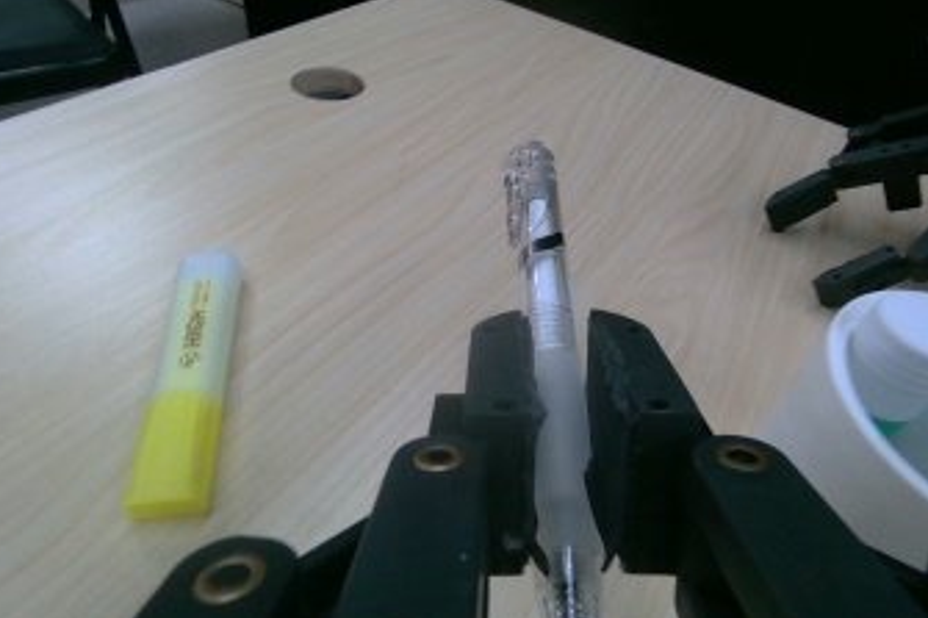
[request] Range to the yellow highlighter?
[reply] The depth is 0.187 m.
[request] The yellow highlighter: how wide?
[reply] Around 0.023 m across.
